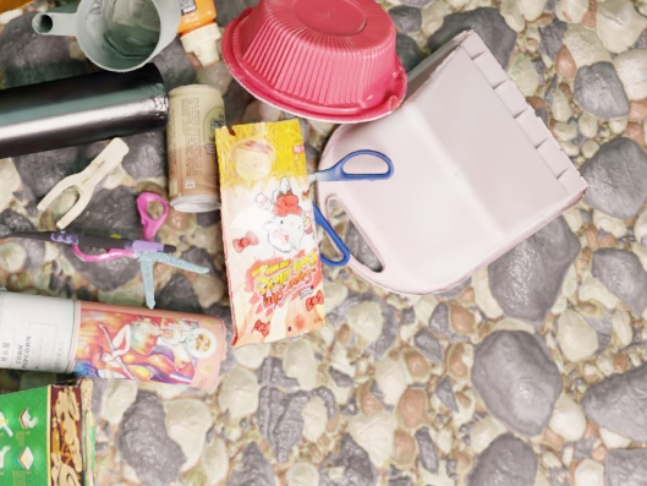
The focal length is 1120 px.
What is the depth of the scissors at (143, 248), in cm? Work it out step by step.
Edge pixels: (83, 262), (164, 197)
Physical size parallel to the image plane ≈ 9.8 cm
Size in pixels = √((164 - 83)² + (262 - 197)²) = 104 px
Distance from the camera = focal length · physical size / size in pixels = 1120 · 9.8 / 104 = 105.5 cm
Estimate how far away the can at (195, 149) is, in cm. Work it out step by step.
Edge pixels: (197, 84), (190, 213)
Physical size parallel to the image plane ≈ 12.6 cm
Size in pixels = √((197 - 190)² + (213 - 84)²) = 129 px
Distance from the camera = focal length · physical size / size in pixels = 1120 · 12.6 / 129 = 109.4 cm
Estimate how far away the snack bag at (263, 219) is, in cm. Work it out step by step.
Edge pixels: (259, 121), (281, 339)
Physical size parallel to the image plane ≈ 20.7 cm
Size in pixels = √((281 - 259)² + (339 - 121)²) = 219 px
Distance from the camera = focal length · physical size / size in pixels = 1120 · 20.7 / 219 = 105.9 cm
